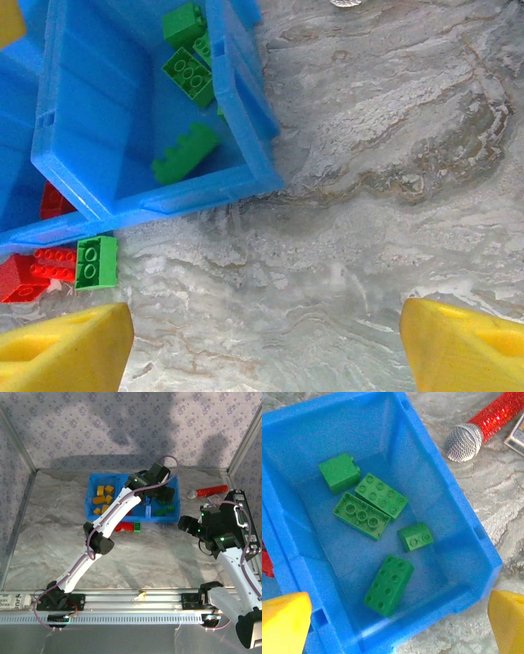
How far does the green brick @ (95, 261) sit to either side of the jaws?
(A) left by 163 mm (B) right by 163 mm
A

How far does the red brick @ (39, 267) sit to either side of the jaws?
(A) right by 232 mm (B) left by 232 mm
B

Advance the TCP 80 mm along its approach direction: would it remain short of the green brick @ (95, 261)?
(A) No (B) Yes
B

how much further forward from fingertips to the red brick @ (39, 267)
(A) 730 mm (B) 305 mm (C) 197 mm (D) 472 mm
C

